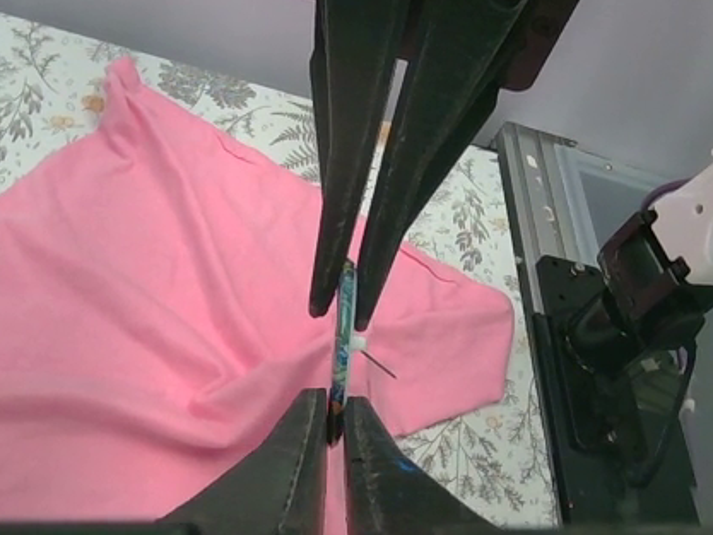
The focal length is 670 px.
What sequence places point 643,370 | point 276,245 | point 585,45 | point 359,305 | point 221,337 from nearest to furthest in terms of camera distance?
point 359,305 < point 221,337 < point 276,245 < point 643,370 < point 585,45

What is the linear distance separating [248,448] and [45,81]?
37.2cm

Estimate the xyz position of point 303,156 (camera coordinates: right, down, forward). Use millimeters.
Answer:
(-49, -100, 622)

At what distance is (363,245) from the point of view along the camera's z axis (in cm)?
15.1

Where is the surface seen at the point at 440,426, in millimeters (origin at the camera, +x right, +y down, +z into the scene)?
(62, 118, 490)

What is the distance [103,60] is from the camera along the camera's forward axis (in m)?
0.611

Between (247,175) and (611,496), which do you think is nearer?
(611,496)

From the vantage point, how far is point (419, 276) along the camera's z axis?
57.4cm

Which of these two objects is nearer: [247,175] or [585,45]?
[247,175]

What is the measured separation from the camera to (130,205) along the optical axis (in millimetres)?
517

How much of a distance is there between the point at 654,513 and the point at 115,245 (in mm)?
454

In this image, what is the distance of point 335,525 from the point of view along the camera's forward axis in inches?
15.91

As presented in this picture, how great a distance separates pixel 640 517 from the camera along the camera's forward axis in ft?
1.634

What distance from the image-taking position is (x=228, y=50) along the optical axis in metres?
0.678

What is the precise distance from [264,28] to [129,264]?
29.9 cm

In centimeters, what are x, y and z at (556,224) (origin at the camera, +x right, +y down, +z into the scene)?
(20.2, -4.2, 68.9)

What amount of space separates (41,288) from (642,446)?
0.463m

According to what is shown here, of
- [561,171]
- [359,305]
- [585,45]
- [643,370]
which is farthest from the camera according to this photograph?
[561,171]

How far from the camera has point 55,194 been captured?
495 millimetres

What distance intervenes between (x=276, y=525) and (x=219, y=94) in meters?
0.604

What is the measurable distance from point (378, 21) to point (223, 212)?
1.397 ft

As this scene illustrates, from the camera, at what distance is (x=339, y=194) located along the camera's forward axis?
0.146 meters

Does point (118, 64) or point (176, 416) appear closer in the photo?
point (176, 416)
